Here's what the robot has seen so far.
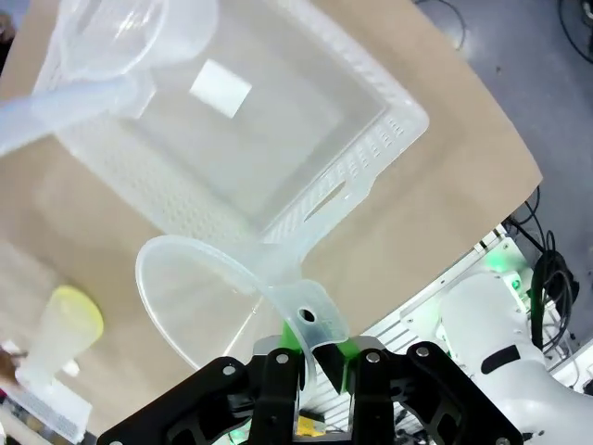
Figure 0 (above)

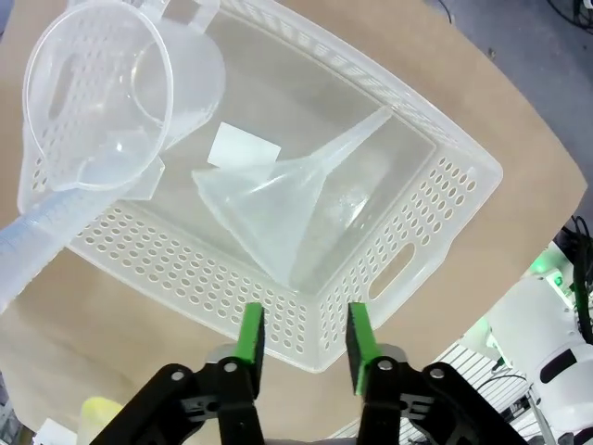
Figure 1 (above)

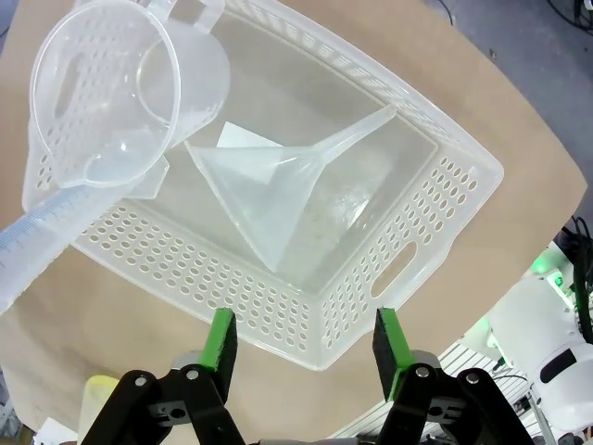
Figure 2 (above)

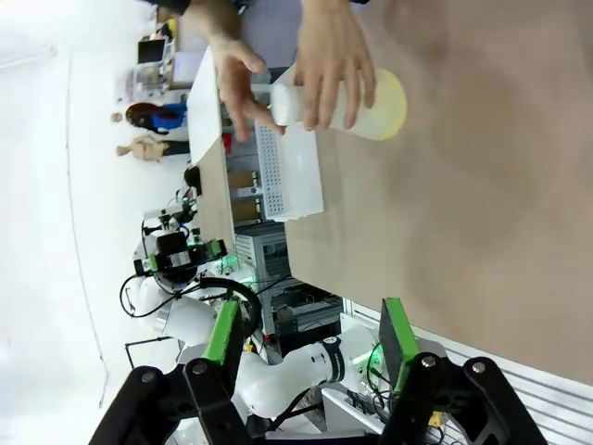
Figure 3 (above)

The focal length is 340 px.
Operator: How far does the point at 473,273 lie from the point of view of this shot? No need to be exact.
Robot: 43 cm
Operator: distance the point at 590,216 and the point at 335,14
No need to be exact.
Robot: 38 cm
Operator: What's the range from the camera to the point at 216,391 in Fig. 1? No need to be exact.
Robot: 9 cm
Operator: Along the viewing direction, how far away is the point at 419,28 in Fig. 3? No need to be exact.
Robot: 43 cm
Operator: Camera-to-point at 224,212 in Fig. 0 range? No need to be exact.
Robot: 35 cm
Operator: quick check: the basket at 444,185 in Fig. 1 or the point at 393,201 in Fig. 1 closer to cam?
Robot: The basket at 444,185 in Fig. 1
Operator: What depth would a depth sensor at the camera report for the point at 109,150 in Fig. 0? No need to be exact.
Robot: 30 cm
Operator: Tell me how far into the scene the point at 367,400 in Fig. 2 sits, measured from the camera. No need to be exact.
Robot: 41 cm
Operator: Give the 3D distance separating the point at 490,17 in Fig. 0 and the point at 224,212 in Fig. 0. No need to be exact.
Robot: 108 cm
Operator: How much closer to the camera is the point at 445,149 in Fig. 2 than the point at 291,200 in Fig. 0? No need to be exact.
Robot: 9 cm
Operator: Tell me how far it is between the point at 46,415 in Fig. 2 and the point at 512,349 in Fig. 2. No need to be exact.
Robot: 97 cm
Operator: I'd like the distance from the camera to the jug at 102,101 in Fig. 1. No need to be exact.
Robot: 24 cm
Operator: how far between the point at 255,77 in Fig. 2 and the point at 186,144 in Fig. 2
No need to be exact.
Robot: 8 cm
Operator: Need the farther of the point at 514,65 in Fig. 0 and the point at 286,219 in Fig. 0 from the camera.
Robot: The point at 514,65 in Fig. 0
